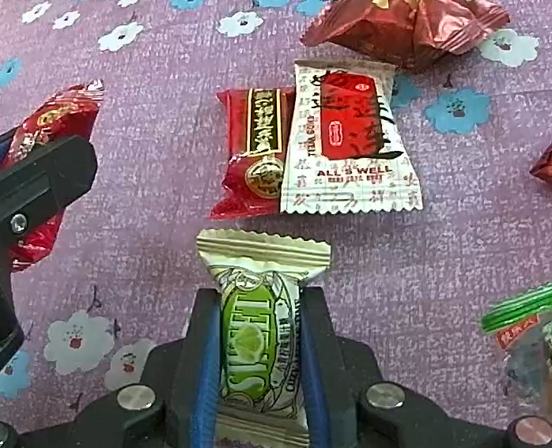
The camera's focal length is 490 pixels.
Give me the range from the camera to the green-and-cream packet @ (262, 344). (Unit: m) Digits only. 0.107
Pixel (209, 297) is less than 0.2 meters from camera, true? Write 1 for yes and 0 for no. 1
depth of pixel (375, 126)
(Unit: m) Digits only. 0.143
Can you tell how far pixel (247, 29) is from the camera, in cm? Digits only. 21.1
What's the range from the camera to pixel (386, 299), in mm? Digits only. 131
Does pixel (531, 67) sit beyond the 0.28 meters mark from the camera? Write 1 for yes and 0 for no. 0
